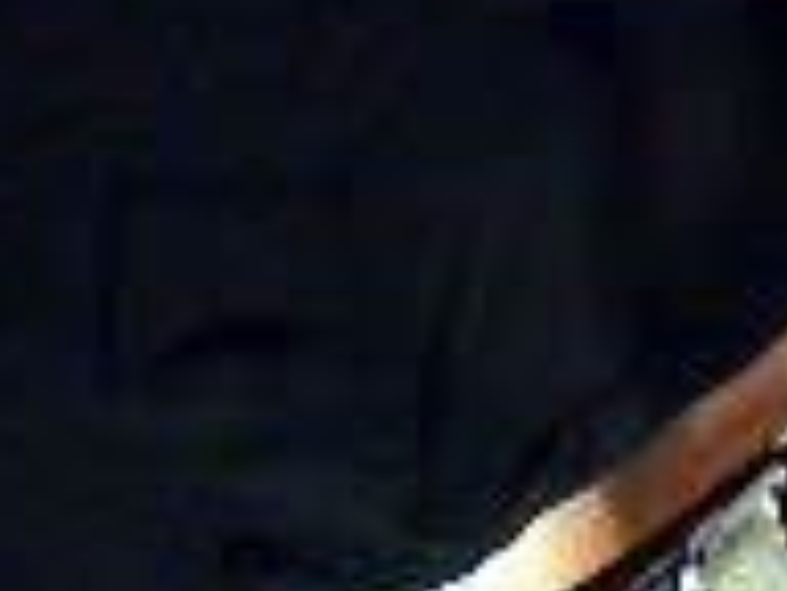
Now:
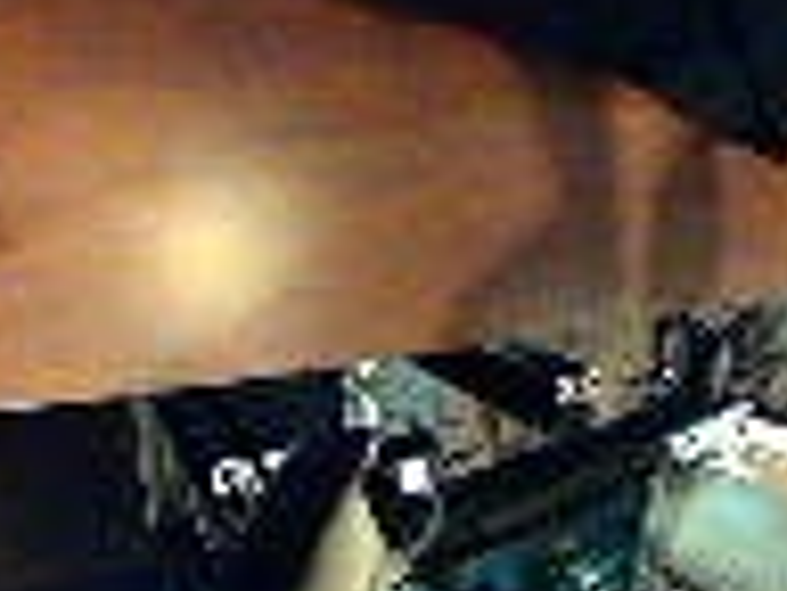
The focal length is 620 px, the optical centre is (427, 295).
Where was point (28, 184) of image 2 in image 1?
out of view
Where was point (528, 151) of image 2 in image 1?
hidden
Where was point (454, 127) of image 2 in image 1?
hidden
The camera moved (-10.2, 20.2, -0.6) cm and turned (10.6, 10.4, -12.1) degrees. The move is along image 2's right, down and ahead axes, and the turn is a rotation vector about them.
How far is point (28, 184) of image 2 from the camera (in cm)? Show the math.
Same point in image 1: out of view, so can't triangulate
Estimated depth ≈ 13.8 cm
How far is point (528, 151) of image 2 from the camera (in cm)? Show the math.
Same point in image 1: hidden, so can't triangulate
Estimated depth ≈ 23.2 cm
